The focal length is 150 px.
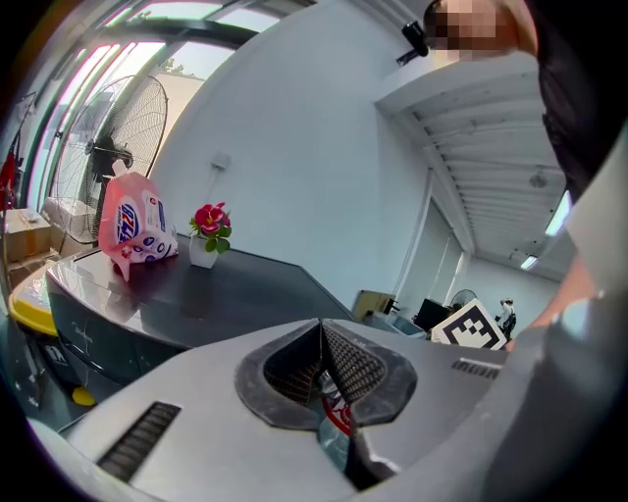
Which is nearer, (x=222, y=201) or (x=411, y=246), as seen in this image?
(x=222, y=201)

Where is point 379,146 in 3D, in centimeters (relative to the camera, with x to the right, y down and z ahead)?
(55.4, -91.1, 109.5)

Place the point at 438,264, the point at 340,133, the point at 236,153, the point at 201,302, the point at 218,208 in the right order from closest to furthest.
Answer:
the point at 201,302 < the point at 218,208 < the point at 236,153 < the point at 340,133 < the point at 438,264

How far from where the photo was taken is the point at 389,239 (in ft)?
4.53

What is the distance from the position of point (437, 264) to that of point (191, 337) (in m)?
3.43

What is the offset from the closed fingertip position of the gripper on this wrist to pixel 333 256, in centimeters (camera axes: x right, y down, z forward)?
(11.9, 0.0, 101.2)

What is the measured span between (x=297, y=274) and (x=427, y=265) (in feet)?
8.43

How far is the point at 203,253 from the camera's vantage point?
27.6 cm

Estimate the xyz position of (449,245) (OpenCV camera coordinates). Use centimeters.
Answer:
(299.6, -8.5, 266.2)

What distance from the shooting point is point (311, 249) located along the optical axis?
1.03 metres

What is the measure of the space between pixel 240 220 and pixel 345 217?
0.73 meters

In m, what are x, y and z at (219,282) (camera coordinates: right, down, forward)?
(-0.201, 0.070, 0.271)

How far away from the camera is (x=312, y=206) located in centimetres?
96.3

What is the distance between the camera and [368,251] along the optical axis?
1.28 metres

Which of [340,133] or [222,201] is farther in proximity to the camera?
[340,133]

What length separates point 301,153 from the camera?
2.786 feet

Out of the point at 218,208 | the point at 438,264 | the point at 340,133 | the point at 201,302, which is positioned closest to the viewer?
the point at 201,302

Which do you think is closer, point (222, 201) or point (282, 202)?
point (222, 201)

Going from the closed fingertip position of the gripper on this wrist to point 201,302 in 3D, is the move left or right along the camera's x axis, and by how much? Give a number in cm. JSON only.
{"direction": "left", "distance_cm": 18.8}

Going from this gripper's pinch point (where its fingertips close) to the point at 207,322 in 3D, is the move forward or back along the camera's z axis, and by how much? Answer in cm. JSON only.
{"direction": "forward", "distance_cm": 5.0}

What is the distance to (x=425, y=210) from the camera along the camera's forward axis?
5.140 ft

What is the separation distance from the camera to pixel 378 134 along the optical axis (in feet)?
3.50

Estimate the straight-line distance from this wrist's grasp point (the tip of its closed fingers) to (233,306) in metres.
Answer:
0.19

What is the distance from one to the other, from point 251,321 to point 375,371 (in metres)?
0.20

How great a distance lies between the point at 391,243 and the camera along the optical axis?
1411 mm

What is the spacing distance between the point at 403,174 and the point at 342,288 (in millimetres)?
1315

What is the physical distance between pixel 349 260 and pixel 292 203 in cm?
64.4
